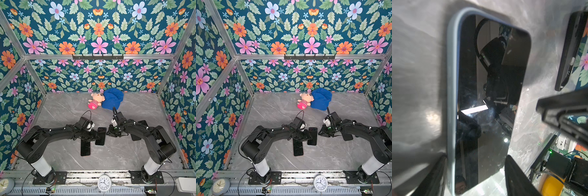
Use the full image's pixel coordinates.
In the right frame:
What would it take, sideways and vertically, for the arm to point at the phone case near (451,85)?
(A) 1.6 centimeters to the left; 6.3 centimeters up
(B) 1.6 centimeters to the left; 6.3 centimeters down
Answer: A
